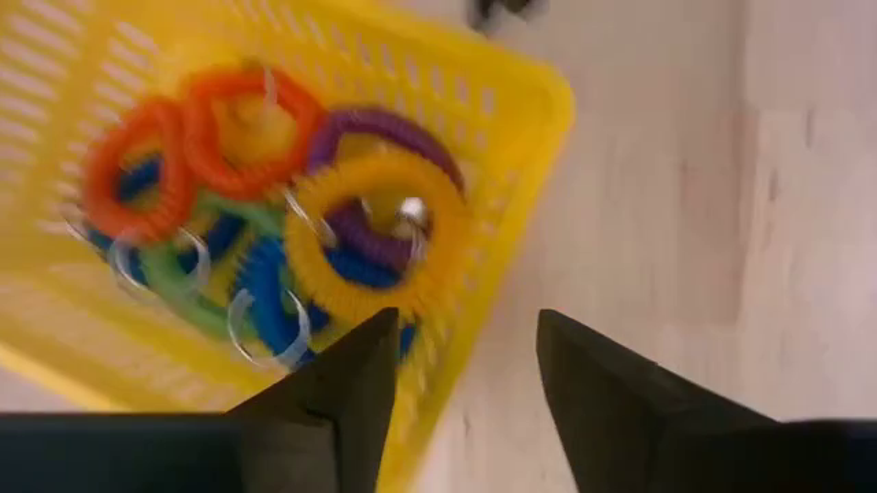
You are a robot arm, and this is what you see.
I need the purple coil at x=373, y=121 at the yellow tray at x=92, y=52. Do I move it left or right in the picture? left
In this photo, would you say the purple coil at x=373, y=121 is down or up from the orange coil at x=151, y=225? up
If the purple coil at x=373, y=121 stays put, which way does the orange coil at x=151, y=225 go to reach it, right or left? right
